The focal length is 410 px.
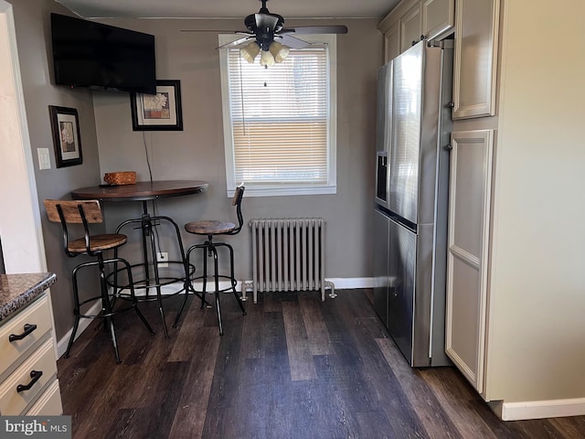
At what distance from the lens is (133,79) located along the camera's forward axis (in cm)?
312

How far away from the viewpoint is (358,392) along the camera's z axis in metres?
2.24

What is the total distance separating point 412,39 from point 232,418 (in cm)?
261

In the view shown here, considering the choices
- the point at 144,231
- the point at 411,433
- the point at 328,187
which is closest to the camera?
the point at 411,433

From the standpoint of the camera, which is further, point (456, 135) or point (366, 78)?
point (366, 78)

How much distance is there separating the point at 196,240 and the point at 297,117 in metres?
1.41

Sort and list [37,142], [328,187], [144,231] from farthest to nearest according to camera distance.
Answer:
[328,187] → [144,231] → [37,142]

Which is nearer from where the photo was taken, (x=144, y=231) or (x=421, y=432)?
(x=421, y=432)

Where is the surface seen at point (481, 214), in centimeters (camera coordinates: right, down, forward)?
(88, -2, 190)

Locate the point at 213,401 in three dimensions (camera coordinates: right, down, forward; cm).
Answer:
(-43, 98, 219)

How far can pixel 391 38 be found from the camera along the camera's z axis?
3.25 metres

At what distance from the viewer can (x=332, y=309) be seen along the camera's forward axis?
3377 millimetres

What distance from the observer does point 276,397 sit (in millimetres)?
2209

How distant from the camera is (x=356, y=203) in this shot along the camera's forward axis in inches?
147

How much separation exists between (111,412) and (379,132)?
2.40 m

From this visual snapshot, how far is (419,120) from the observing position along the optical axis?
2.21 metres

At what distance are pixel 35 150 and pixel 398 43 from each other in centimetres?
260

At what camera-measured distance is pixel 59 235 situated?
8.86 feet

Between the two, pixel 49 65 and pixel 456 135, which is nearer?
pixel 456 135

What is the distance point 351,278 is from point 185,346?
66.9 inches

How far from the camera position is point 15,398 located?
118cm

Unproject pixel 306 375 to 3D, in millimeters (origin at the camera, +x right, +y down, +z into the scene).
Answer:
(84, 924, 2412)

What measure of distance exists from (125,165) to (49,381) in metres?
2.40
